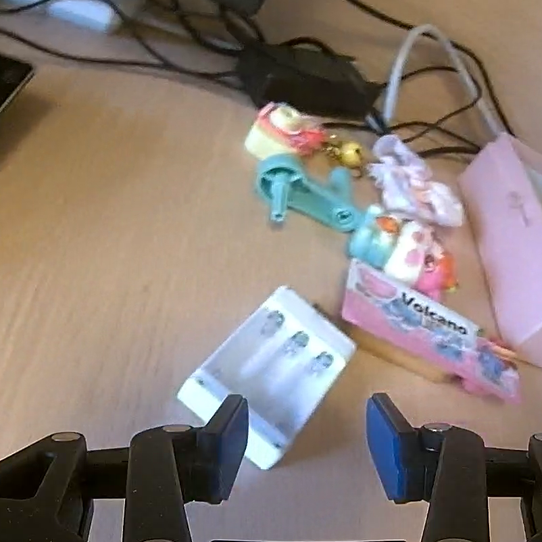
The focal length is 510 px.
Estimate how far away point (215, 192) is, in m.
0.282
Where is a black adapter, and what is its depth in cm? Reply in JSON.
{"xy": [305, 77], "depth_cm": 35.3}
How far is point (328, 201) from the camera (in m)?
0.303
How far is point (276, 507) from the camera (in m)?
0.185
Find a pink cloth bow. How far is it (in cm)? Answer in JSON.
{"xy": [416, 182], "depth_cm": 34.5}
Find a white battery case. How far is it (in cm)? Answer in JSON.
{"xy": [267, 371], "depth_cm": 20.9}
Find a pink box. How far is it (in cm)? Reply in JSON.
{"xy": [541, 269], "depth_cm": 30.9}
